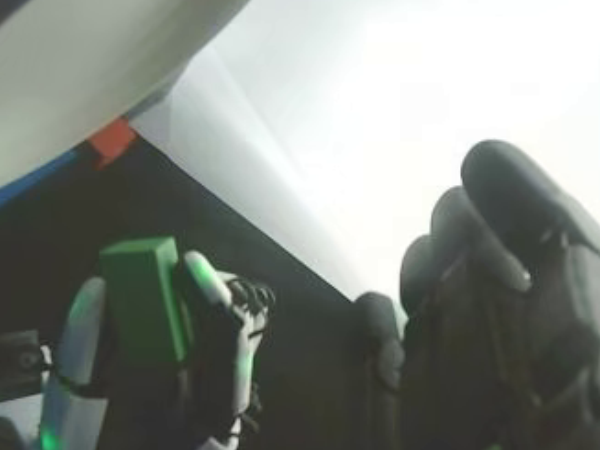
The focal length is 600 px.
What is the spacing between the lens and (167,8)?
1.156 feet

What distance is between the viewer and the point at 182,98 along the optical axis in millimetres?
564

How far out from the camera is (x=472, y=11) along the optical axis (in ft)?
1.30

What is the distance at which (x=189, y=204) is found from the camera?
561 millimetres
